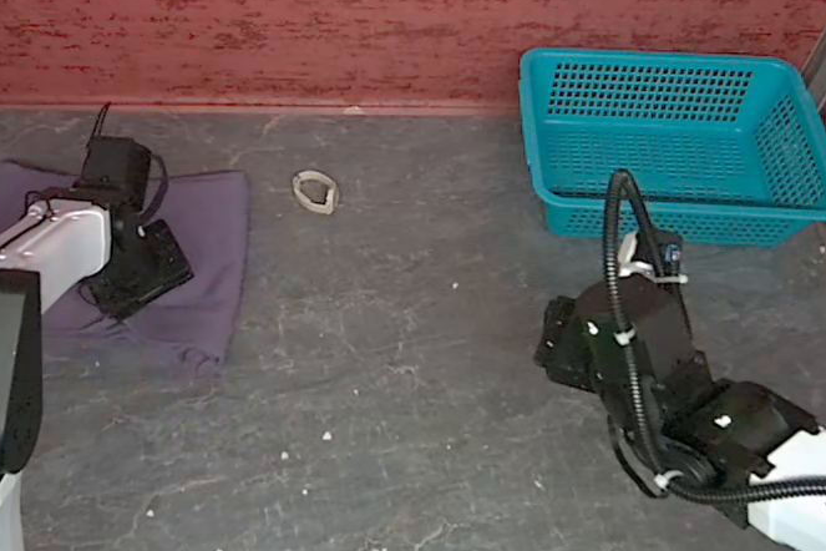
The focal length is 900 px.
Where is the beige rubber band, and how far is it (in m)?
(327, 207), 1.117 m
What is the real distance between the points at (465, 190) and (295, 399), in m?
0.363
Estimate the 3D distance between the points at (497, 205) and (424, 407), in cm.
29.9
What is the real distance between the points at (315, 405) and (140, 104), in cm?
51.7
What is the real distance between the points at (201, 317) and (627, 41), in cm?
65.1
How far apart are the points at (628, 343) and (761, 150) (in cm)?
68.6
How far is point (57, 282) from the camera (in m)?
0.668
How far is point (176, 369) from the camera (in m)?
0.992
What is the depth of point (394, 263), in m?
1.082
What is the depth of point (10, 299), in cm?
55.6
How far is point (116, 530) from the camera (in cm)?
87.9
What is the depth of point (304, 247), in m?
1.102
